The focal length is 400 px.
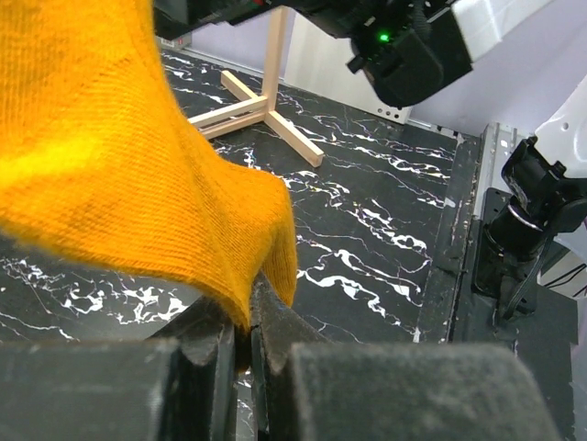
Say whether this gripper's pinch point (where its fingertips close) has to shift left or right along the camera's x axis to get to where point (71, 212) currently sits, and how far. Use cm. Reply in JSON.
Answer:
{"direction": "left", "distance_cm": 2.0}

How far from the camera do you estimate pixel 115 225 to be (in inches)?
2.79

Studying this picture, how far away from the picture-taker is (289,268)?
0.155 metres

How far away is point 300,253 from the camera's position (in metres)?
0.487

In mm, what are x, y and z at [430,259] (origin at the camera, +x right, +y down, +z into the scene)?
(169, 49, 514)

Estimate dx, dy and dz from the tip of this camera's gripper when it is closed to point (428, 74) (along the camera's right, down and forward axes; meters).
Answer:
(0.109, -0.117, 0.130)

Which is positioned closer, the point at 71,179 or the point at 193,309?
the point at 71,179

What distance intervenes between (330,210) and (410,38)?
0.991 ft

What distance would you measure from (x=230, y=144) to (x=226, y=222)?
520 mm

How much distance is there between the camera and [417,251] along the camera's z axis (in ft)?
1.707

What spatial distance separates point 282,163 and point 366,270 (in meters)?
0.210

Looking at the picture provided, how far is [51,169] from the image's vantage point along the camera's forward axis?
0.067 metres

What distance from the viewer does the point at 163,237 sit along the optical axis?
77 mm

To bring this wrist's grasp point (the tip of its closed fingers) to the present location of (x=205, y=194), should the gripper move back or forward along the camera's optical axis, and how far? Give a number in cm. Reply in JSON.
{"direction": "back", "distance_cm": 5.1}

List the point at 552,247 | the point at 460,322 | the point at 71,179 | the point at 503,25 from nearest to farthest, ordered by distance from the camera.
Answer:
the point at 71,179, the point at 503,25, the point at 460,322, the point at 552,247

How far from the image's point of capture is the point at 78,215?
6.7cm

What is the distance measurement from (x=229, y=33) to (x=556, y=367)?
0.767m

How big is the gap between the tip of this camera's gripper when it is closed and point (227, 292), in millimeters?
61

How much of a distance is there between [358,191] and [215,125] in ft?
0.770

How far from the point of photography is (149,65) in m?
0.086

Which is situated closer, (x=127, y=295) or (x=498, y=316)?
(x=127, y=295)

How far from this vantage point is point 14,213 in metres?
0.062

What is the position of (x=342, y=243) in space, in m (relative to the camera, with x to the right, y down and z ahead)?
(0.060, 0.028, 0.508)

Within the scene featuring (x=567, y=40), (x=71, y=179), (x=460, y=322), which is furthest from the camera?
(x=567, y=40)

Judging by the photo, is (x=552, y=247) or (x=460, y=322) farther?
(x=552, y=247)

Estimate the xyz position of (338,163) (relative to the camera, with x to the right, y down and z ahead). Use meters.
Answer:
(0.067, -0.086, 0.615)

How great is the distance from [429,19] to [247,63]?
2.066 ft
